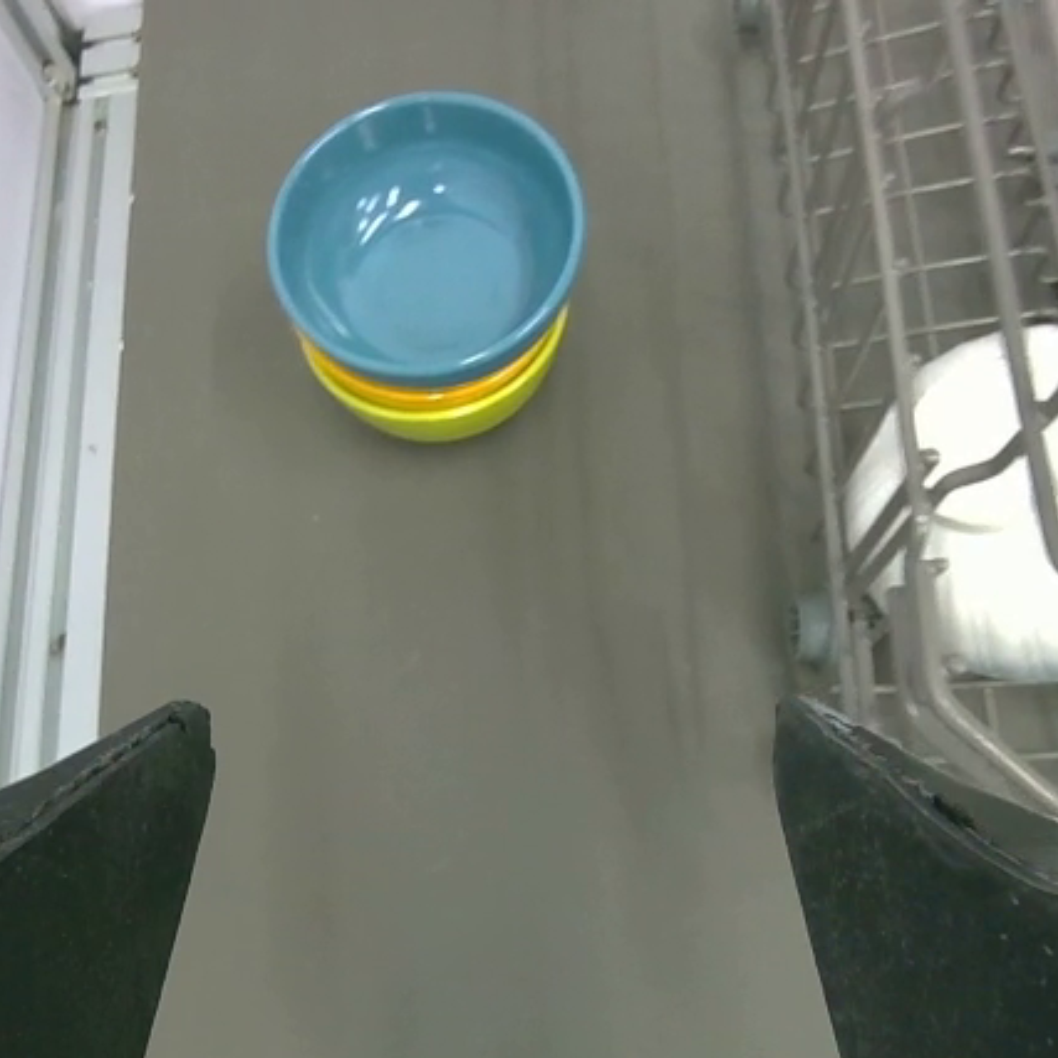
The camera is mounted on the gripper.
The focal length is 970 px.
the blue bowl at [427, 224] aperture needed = 12 centimetres
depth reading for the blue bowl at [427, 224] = 39 centimetres
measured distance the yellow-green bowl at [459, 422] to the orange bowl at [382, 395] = 4 centimetres
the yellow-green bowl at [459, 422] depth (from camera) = 39 centimetres
